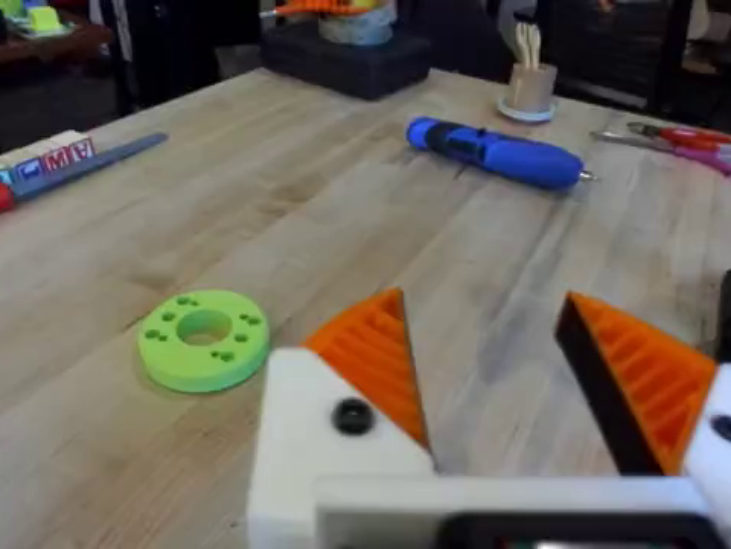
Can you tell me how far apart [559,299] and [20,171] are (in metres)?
0.525

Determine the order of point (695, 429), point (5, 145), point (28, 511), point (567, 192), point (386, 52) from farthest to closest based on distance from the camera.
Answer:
point (5, 145), point (386, 52), point (567, 192), point (28, 511), point (695, 429)

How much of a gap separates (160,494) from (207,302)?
0.478ft

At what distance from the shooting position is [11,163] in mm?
543

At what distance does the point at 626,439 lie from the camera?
0.129m

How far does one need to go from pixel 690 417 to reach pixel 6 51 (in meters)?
1.549

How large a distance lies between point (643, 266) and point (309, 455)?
1.618 ft

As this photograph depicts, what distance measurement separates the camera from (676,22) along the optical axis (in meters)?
1.459

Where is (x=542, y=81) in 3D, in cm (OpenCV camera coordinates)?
(24.2, -26.3, 76.6)

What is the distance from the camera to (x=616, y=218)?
1.921 ft

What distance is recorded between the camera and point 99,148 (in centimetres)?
64.0

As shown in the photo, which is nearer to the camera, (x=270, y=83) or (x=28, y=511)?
(x=28, y=511)

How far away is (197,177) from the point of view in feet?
1.975

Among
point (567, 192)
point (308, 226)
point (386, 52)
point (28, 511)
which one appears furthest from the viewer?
point (386, 52)

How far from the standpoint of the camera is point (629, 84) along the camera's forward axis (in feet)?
5.210

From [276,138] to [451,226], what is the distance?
10.76 inches

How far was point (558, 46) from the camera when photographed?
165.6 centimetres

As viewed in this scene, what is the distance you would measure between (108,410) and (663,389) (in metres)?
0.323

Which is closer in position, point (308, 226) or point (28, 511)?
point (28, 511)

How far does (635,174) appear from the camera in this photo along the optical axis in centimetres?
67.8

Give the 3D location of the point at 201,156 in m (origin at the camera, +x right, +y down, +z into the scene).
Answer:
(-0.191, -0.138, 0.644)

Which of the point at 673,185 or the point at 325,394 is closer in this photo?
the point at 325,394

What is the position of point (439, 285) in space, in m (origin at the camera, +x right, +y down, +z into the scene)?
(0.063, 0.010, 0.474)
